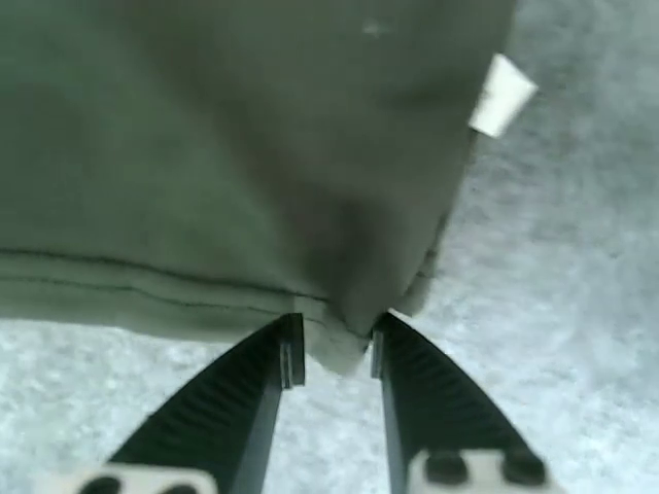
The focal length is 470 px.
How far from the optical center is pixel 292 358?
4.86 inches

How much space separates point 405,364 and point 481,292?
1.82 inches

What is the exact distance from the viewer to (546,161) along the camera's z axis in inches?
4.94

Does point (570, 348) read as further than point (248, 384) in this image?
Yes

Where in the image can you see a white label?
[500,94]

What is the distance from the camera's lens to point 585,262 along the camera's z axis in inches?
5.60

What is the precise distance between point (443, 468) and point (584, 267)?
0.094m

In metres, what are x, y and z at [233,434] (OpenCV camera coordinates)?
(-0.017, 0.036, 0.088)

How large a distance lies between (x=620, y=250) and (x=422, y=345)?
0.073m

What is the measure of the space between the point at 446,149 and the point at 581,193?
4.1 centimetres

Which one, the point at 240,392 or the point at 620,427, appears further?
the point at 620,427

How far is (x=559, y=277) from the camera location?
144mm

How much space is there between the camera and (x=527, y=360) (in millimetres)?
160

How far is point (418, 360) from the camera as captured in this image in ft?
0.364

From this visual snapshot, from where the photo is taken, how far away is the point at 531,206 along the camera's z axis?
0.131 metres

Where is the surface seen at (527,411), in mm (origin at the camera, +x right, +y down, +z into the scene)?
(76, 61, 173)

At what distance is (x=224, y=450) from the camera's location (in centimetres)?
8.4

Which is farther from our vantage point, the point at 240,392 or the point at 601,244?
the point at 601,244
